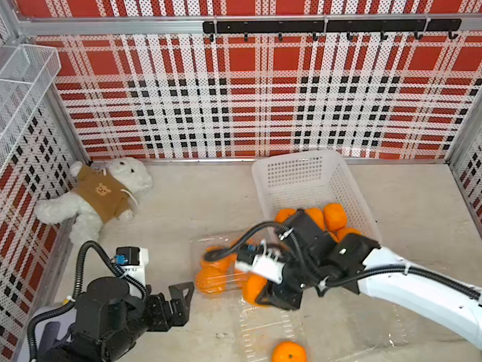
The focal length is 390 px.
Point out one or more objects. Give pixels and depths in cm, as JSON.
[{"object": "white teddy bear", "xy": [98, 195], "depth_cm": 105.2}]
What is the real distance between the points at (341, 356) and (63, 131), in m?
0.960
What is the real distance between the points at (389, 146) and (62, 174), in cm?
102.1
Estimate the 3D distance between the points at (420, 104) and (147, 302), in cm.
93.3
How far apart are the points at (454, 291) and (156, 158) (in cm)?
101.2
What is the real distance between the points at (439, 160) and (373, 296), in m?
0.876
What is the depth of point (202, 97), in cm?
110.5
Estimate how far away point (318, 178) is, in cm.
116.3
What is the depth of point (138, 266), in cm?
63.8
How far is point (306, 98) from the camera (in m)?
1.119
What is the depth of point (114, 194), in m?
1.071
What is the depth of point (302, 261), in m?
0.611
